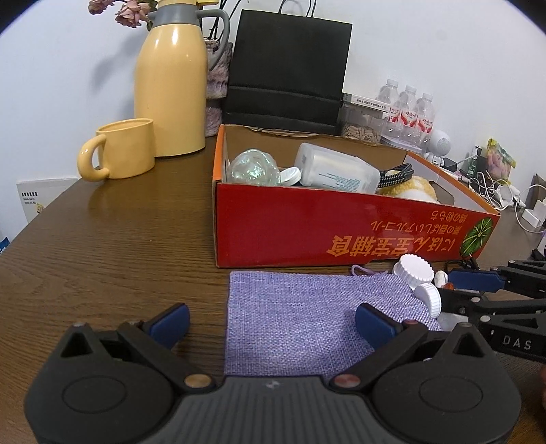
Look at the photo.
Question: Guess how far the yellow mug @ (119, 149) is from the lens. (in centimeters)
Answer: 29.3

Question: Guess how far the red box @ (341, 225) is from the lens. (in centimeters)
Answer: 18.5

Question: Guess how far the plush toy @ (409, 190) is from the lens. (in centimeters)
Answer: 26.9

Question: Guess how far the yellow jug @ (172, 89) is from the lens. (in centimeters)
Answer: 33.8

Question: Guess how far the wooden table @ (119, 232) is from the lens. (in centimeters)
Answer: 21.8

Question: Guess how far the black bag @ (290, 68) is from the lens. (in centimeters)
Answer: 45.7

